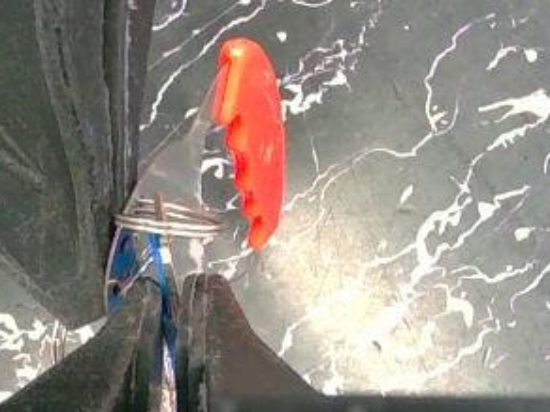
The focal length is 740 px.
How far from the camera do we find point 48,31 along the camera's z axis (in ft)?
0.346

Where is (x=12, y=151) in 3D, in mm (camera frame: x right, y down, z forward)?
(-47, -10, 130)

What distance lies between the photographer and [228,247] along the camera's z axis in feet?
1.223

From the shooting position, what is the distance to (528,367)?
1.214 feet

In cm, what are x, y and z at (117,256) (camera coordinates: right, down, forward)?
(-3.2, 1.0, 14.6)

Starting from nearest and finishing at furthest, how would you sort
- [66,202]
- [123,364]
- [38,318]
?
[123,364], [66,202], [38,318]

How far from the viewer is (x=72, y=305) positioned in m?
0.152

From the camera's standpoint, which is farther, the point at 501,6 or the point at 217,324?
the point at 501,6

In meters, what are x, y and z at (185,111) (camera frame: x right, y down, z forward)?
(-0.047, -0.048, 0.380)

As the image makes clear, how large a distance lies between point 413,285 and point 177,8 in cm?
18.6

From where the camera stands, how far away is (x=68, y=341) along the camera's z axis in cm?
36.6

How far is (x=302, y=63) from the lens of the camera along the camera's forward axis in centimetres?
38.3

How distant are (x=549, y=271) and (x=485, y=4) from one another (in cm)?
13.9

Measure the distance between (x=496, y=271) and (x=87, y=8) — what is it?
304 mm

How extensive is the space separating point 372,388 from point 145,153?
0.163 meters

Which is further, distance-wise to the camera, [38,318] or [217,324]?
[38,318]

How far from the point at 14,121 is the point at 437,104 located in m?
0.287

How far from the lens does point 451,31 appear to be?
1.266 ft

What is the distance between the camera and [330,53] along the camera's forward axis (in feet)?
1.259

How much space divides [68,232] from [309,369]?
0.809 ft

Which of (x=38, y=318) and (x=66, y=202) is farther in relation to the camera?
(x=38, y=318)

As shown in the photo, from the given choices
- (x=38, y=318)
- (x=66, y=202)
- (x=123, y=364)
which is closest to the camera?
(x=123, y=364)

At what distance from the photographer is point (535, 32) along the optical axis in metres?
0.387
